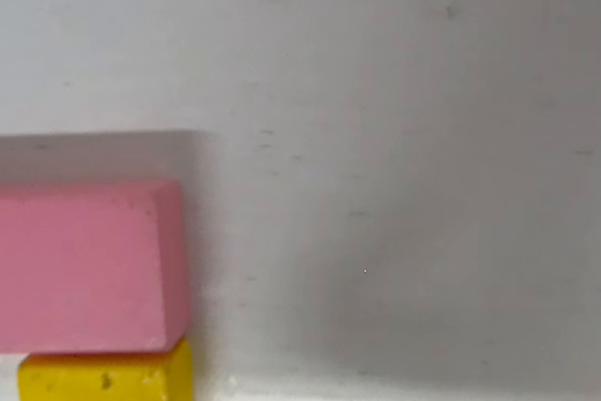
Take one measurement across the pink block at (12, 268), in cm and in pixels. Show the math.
True size ≈ 2.9 cm
Opposite edges: (10, 187), (16, 353)
Size in the image = √((16 - 10)² + (353 - 187)²) = 166 px
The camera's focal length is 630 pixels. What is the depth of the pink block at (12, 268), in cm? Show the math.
Depth = focal length · true size / size in the image = 630 · 2.9 / 166 = 11.0 cm
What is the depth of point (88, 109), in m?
0.120
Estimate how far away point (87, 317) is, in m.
0.114
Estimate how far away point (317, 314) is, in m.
0.127
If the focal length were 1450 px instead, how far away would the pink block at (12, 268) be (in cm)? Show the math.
Depth = focal length · true size / size in the image = 1450 · 2.9 / 166 = 25.3 cm
